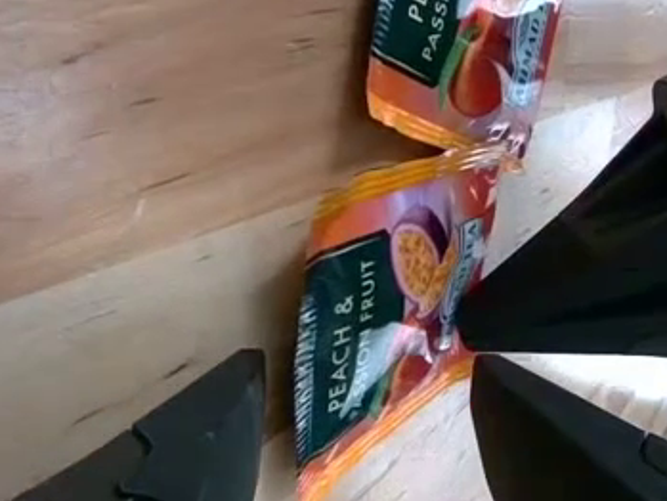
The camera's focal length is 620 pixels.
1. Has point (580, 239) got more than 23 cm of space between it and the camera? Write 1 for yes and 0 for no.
0
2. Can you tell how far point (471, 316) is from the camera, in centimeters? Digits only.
14.1
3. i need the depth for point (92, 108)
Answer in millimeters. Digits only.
63
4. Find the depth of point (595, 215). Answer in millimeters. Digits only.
144
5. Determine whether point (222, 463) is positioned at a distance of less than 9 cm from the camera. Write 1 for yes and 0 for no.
1
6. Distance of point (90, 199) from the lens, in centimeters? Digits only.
6.5
